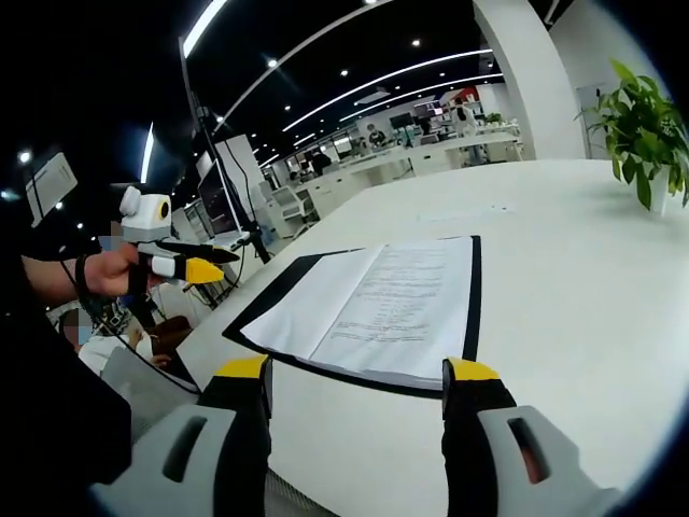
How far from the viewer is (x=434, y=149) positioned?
2115 millimetres

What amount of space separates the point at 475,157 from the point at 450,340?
4692mm

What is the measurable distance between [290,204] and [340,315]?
330.7 cm

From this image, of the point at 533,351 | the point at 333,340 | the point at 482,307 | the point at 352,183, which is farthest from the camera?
the point at 352,183

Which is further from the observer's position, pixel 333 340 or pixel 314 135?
pixel 314 135

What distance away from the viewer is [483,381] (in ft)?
0.21

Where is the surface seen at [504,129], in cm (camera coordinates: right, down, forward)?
(321.5, -284.8, 342.9)

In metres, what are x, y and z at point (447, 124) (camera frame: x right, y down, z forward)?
(1.940, -2.872, 3.779)

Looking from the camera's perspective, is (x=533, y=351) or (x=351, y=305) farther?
(x=351, y=305)

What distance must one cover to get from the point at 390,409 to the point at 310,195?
10.366 feet

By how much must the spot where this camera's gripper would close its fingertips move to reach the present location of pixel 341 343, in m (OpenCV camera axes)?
(-0.019, 0.042, 0.159)

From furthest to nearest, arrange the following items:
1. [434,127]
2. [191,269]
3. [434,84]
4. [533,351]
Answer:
1. [434,84]
2. [434,127]
3. [191,269]
4. [533,351]

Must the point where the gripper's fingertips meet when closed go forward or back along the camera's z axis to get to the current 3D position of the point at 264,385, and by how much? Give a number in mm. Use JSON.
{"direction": "back", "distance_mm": 52}

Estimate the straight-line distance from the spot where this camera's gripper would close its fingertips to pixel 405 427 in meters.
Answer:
0.11

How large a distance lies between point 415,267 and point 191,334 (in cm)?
60.3

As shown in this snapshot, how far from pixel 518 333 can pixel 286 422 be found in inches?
11.01

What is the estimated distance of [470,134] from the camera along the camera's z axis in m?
2.47

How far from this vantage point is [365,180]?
9.641ft

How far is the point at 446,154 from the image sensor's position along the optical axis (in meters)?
2.03

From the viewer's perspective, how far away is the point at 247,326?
392 millimetres

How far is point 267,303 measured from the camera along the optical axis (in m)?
0.49

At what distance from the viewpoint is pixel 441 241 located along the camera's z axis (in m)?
0.41

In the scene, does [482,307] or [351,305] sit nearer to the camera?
[482,307]

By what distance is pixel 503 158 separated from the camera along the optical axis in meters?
3.60

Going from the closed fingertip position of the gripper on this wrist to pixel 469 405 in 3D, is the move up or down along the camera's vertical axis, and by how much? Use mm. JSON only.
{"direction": "up", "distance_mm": 17}

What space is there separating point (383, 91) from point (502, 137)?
14.799 ft

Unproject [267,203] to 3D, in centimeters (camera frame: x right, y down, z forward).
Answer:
(-146.8, -103.4, 361.1)
